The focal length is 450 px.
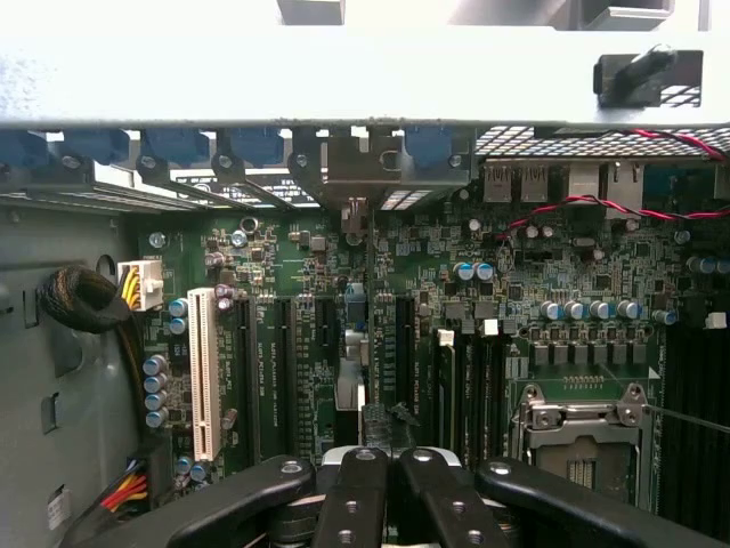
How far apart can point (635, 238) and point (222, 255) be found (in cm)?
21.4

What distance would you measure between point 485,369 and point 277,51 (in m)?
0.193

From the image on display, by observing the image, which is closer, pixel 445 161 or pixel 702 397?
pixel 445 161

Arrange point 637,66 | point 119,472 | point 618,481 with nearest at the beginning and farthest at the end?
point 637,66
point 119,472
point 618,481

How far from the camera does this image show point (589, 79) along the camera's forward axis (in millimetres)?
79

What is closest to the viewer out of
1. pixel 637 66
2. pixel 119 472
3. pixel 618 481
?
pixel 637 66

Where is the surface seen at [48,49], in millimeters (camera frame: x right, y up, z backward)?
(-54, 39, -76)

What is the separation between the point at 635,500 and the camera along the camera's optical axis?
241 millimetres

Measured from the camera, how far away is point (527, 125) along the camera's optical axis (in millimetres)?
80

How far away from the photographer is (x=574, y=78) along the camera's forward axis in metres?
0.079

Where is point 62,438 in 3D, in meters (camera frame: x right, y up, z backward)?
(-0.123, -0.065, -0.180)

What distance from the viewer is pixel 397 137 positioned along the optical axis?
113 millimetres

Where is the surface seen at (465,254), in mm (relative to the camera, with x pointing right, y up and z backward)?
(52, 13, -231)

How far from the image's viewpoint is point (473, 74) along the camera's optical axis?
0.255ft

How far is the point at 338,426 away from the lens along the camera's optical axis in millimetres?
167

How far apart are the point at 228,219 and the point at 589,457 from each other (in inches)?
8.94

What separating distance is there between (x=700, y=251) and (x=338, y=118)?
0.783 feet

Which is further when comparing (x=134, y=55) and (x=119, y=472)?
(x=119, y=472)

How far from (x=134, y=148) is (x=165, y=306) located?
13.1 cm

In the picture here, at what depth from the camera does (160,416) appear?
0.746 feet

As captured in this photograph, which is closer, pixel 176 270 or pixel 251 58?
pixel 251 58

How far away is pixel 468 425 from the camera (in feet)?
0.773

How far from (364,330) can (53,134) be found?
116mm
